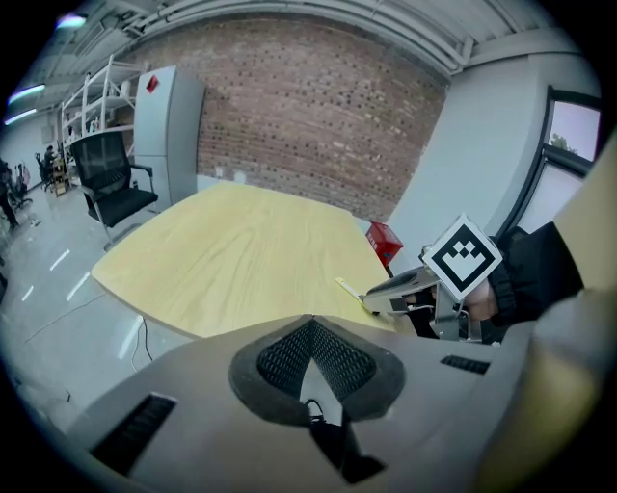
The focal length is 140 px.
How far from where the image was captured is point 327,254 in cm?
31.9

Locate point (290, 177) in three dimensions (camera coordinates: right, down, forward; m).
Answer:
(-0.208, -0.741, 1.532)

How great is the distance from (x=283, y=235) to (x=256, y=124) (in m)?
1.552

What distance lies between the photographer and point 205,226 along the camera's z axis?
27.4cm

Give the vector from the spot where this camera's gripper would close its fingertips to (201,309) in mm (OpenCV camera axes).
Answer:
(-144, 29, 39)

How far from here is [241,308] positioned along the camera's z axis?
0.171 metres

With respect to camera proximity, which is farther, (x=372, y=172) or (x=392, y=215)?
(x=392, y=215)

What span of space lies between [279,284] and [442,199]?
1.544m

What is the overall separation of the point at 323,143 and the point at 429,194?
1187 millimetres

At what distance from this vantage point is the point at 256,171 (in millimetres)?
1488

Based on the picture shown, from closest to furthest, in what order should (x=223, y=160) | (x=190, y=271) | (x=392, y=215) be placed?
(x=190, y=271), (x=223, y=160), (x=392, y=215)

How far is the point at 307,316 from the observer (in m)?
0.099

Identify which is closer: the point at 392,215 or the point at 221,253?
the point at 221,253

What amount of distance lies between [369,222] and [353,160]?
823 millimetres

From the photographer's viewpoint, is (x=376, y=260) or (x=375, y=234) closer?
(x=376, y=260)

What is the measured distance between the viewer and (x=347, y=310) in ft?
0.713

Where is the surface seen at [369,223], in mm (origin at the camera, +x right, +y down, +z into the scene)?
(799, -268, 1839)

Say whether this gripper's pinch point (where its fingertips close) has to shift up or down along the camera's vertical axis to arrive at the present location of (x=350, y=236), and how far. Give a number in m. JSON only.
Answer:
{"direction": "up", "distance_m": 0.076}

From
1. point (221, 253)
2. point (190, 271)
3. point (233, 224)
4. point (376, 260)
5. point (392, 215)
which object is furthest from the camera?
point (392, 215)

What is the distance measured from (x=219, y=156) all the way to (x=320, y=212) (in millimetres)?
1628

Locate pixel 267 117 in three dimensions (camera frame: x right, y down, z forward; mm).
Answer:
(-418, -1266, 1157)

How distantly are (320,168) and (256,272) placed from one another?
1.524 m

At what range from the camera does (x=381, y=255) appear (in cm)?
113.7

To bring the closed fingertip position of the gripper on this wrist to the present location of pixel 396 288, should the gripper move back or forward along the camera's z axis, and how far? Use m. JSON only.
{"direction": "forward", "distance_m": 0.076}

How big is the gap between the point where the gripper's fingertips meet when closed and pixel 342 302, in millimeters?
133

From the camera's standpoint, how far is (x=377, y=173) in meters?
1.461

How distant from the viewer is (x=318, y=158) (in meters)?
1.404
